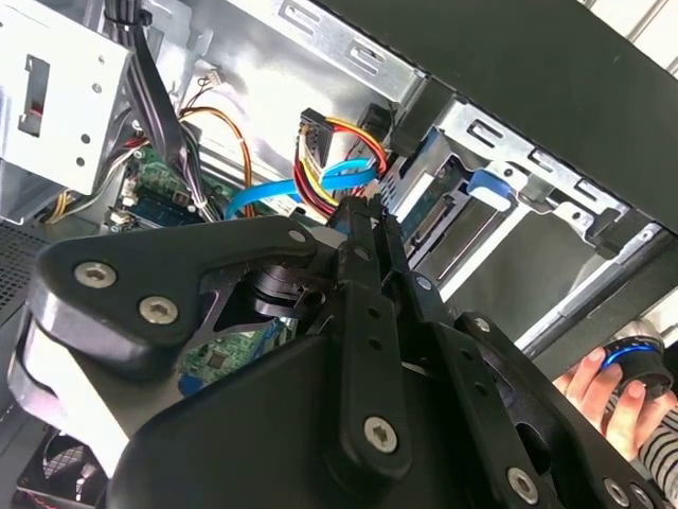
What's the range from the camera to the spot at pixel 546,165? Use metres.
0.145 metres.

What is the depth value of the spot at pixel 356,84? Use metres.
0.291 metres.

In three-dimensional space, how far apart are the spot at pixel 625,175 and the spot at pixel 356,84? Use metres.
0.195 metres.

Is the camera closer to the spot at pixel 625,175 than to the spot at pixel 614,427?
Yes.

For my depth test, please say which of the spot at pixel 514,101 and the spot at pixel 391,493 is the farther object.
The spot at pixel 514,101.

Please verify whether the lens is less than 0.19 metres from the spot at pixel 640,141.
Yes.

